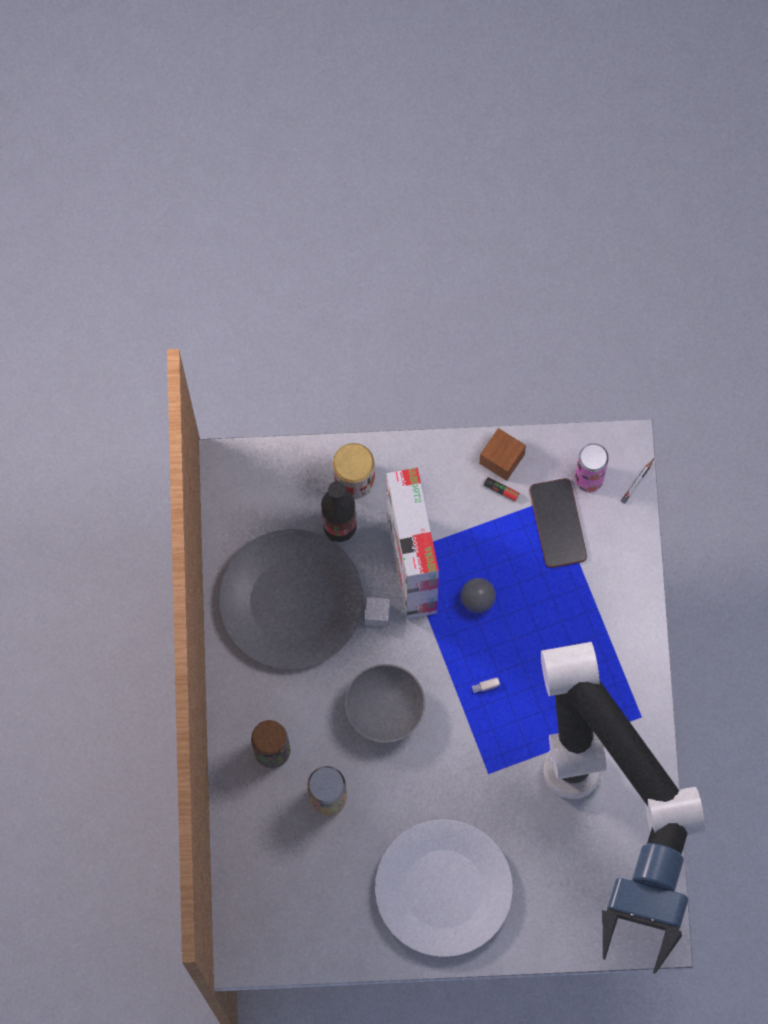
Not the pixel distance, the real one: how far is the bowl at (385, 703) from the plate at (291, 599)? (Unit: m) About 0.25 m.
I'd like the distance from the camera to the bowl at (385, 703). (Unit: m) About 4.98 m.
What distance is the point at (304, 646) from the camera at? (Unit: m) About 5.00 m.
